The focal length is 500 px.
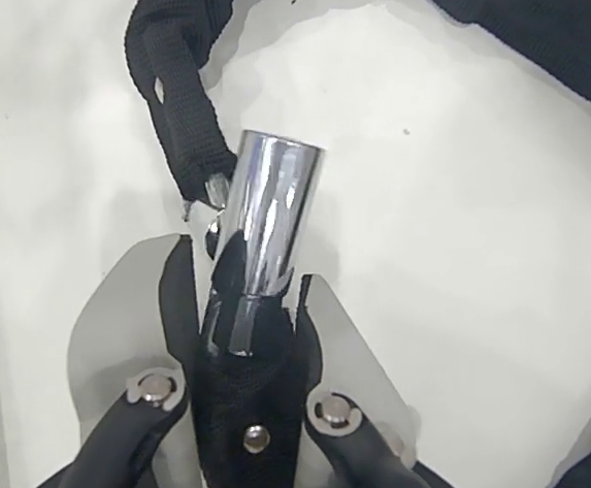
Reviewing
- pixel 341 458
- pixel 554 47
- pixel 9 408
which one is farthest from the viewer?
pixel 554 47

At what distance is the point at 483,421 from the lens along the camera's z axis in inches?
5.59

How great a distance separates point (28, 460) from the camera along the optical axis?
0.13 m

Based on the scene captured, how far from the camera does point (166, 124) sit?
125 mm

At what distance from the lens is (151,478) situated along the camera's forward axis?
0.07 m

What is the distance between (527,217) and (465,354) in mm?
45

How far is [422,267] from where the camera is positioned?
147mm

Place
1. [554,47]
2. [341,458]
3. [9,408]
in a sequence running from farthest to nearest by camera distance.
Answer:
[554,47] > [9,408] > [341,458]

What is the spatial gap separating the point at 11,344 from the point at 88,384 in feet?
0.21

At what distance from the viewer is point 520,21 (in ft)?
0.48

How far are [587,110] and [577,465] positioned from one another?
4.14 inches

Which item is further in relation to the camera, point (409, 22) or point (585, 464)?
point (409, 22)

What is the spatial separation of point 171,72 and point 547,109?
11.2cm

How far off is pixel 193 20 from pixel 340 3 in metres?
0.05

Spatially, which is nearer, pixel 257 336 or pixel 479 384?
pixel 257 336

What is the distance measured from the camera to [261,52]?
152 millimetres

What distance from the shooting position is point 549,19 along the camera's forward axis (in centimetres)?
14.4

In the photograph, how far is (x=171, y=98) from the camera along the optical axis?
12.3 centimetres

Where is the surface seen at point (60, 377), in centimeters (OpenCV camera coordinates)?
(-6.6, 3.7, 13.1)

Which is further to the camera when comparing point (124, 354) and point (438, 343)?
point (438, 343)

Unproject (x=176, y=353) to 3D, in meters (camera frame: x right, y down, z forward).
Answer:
(-0.022, 0.020, 0.089)

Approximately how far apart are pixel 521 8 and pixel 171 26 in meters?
0.10

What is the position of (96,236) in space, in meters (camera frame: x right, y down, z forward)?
(-0.057, -0.002, 0.138)
